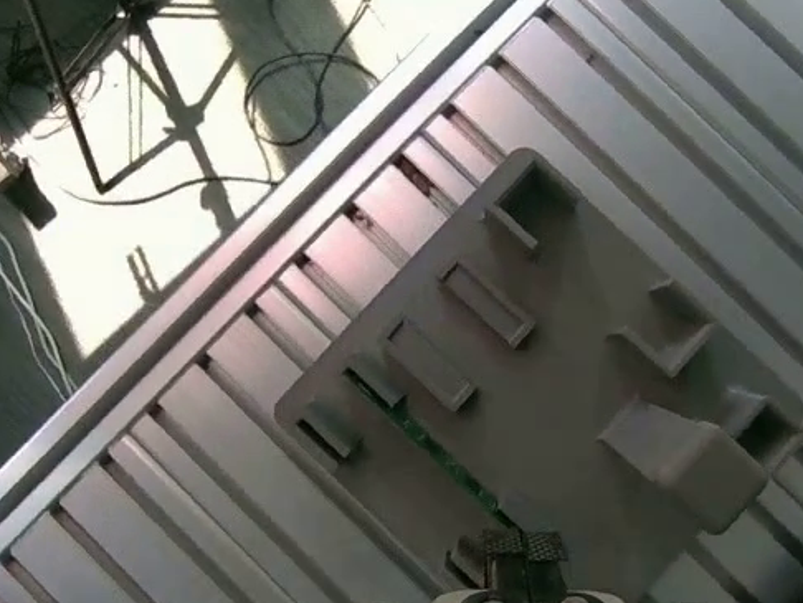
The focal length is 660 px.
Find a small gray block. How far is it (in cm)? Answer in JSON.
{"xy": [689, 458], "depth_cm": 22.1}
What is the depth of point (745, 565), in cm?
36.0
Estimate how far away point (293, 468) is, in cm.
36.7
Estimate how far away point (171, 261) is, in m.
1.22
